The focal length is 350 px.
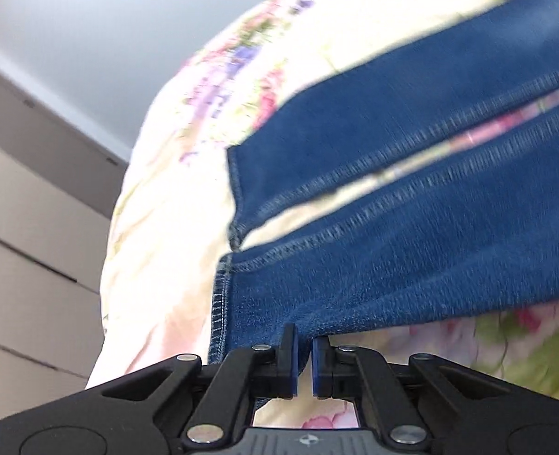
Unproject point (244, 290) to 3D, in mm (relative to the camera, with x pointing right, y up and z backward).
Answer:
(-29, -51, -279)

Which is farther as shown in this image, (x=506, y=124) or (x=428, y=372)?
(x=506, y=124)

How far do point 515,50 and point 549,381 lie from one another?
1.018 ft

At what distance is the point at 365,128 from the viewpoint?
326mm

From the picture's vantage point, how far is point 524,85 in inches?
9.20

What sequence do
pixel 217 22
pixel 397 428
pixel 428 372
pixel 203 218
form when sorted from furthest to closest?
pixel 217 22
pixel 203 218
pixel 428 372
pixel 397 428

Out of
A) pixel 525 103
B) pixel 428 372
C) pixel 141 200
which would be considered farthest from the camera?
pixel 141 200

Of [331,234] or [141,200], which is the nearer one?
[331,234]

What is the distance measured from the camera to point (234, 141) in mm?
474

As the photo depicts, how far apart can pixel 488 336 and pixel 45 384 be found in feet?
5.21

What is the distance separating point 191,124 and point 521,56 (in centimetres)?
53.3

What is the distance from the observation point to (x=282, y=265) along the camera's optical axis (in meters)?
0.28

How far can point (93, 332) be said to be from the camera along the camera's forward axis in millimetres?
1421

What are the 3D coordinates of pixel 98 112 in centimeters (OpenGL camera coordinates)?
(-149.5, 95.6, -246.1)

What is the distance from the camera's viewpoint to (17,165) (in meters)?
1.33

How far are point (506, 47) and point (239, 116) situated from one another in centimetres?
38.1

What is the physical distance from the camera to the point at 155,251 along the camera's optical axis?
1.436 ft

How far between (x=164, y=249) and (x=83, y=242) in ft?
4.66

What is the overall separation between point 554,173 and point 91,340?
172.0cm

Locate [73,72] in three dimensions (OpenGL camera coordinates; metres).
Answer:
(-1.589, 1.202, -2.113)

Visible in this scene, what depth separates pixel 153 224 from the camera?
0.49 m

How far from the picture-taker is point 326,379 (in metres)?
0.10

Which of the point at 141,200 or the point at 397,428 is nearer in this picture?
the point at 397,428
